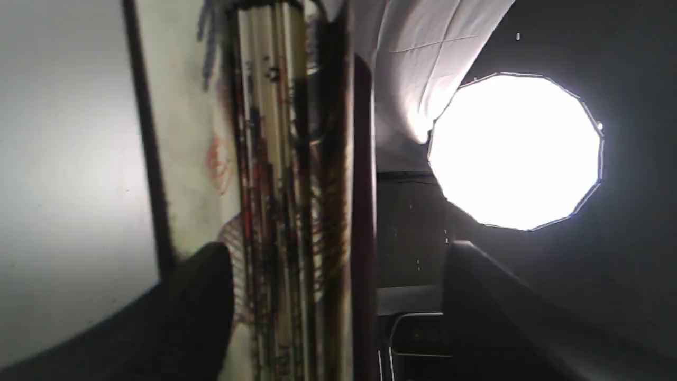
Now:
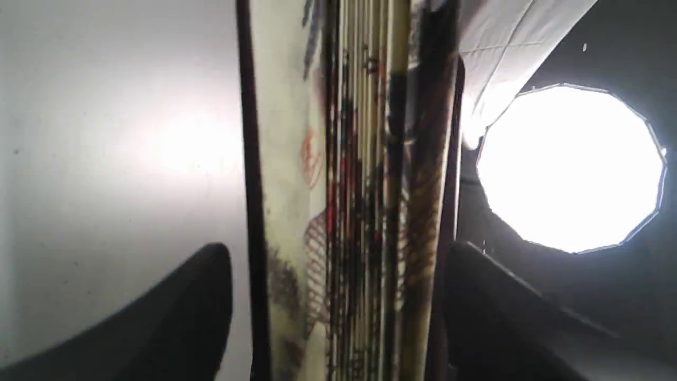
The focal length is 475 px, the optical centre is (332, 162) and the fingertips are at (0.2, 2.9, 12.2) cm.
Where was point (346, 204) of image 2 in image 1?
[261, 207]
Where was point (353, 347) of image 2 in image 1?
[278, 344]
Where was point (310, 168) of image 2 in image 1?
[219, 174]
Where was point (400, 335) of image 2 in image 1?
[322, 325]
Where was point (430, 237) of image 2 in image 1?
[342, 227]
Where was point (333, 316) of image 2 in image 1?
[257, 317]
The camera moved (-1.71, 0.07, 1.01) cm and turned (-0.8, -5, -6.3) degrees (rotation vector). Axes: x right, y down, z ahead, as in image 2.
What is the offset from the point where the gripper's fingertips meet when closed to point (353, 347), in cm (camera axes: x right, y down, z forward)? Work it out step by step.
Match in image 1: (278, 344)
Lens distortion: small
Corrected for the turn = (278, 344) rotated by (0.8, 5, 6.3) degrees = (301, 330)
Shift in x = 301 - 353 = -52 px
Pixels from centre = 301 - 332 = -31 px
Depth = (focal length * move right - pixels from centre * move ahead) / shift = (475 * (-1.71) - (-31) * 1.01) / (-52) = (-812.25 - (-31.31)) / (-52) = -780.94 / (-52) = 15.0 cm
Right of the camera = (x - centre x) * depth / focal length = (353 - 332) * 15.0 / 475 = 0.7 cm
Down from the camera = (y - centre y) * depth / focal length = (347 - 162) * 15.0 / 475 = 5.8 cm
Offset = (right, down, depth) - fingertips = (0.7, 5.8, 15.0) - (0.2, 2.9, 12.2) = (0.5, 2.9, 2.8) cm
Would the fingertips close on that exact spot? no
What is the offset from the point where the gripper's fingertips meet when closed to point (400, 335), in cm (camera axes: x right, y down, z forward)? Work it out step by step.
Match in image 1: (322, 325)
Lens distortion: small
Corrected for the turn = (322, 325) rotated by (0.8, 5, 6.3) degrees = (346, 318)
Shift in x = 346 - 400 = -54 px
Pixels from centre = 346 - 332 = 14 px
Depth = (focal length * move right - pixels from centre * move ahead) / shift = (475 * (-1.71) - 14 * 1.01) / (-54) = (-812.25 - 14.14) / (-54) = -826.39 / (-54) = 15.3 cm
Right of the camera = (x - centre x) * depth / focal length = (400 - 332) * 15.3 / 475 = 2.2 cm
Down from the camera = (y - centre y) * depth / focal length = (335 - 162) * 15.3 / 475 = 5.6 cm
Offset = (right, down, depth) - fingertips = (2.2, 5.6, 15.3) - (0.2, 2.9, 12.2) = (2.0, 2.7, 3.1) cm
Would the fingertips close on that exact spot? no
